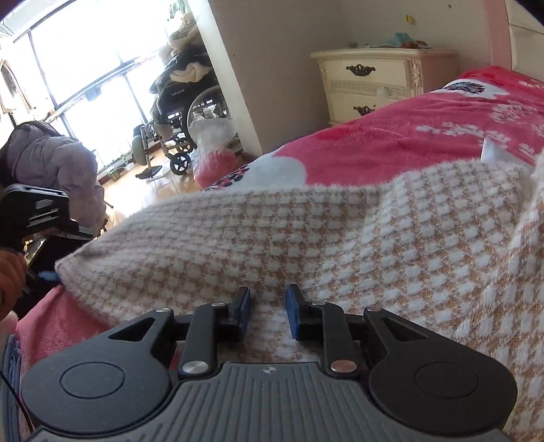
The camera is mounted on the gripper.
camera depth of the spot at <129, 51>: 176.1cm
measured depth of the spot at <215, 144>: 126.5cm
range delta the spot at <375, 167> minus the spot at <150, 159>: -145.7cm
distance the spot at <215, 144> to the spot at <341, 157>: 115.7cm
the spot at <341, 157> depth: 23.8cm
